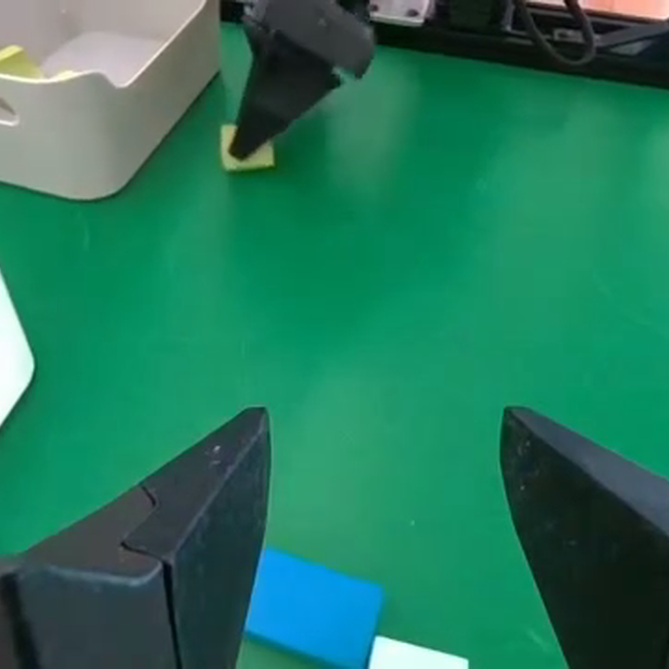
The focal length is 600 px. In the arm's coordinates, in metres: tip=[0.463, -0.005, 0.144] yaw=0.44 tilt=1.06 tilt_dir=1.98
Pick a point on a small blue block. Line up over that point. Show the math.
Small blue block: pixel (314, 606)
Where the gripper would land: (343, 635)
Gap right in the image ≈ -0.010 m
Gap up in the image ≈ 0.010 m
Image right, in the arm's axes = (cos(yaw), sin(yaw)) = (cos(0.44), sin(0.44)) = (0.905, 0.426)
Image up, in the arm's axes = (-sin(yaw), cos(yaw)) = (-0.426, 0.905)
Move = gap right · image right + gap up · image up = -0.010 · (0.905, 0.426) + 0.010 · (-0.426, 0.905) = (-0.013, 0.005) m
Target = tip + move = (0.463, -0.005) + (-0.013, 0.005) = (0.450, 0.000) m
Length of the move = √((-0.013)² + 0.005²) = 0.014 m
Lined up before the move (within 0.02 m)? 0.014 < 0.02, so yes
